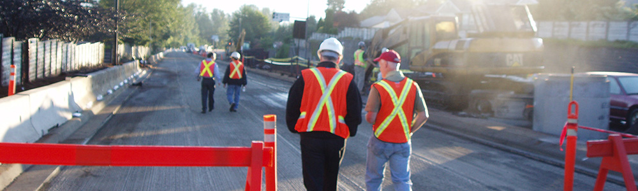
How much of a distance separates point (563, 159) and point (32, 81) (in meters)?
14.1

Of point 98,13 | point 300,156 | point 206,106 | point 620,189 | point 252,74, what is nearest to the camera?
point 620,189

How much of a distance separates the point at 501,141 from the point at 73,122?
845 cm

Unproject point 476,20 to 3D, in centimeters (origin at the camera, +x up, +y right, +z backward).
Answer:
(206, 431, -1359)

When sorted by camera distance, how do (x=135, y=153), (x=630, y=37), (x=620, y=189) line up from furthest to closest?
(x=630, y=37) → (x=620, y=189) → (x=135, y=153)

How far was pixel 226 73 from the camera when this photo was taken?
43.5ft

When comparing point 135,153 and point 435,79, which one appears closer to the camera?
point 135,153

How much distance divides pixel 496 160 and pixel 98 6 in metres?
18.0

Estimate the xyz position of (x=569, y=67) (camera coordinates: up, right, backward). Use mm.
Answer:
(1705, 15040, -29891)

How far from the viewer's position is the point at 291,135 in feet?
32.3

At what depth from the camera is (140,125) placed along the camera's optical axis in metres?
10.5

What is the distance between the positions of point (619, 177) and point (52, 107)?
9.33 meters

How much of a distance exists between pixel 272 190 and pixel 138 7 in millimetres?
40817

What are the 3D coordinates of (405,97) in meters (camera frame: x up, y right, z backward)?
(-0.02, 0.78, -4.48)

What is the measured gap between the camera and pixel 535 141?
9461mm

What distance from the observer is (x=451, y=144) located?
9.29 metres

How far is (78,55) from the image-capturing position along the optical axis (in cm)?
2173

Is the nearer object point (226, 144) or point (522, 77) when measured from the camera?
point (226, 144)

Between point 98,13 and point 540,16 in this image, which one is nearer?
point 98,13

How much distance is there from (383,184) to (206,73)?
7.75 m

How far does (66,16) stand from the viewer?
57.7 feet

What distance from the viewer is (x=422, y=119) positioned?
15.3 ft

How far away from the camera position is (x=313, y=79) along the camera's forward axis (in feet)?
13.7
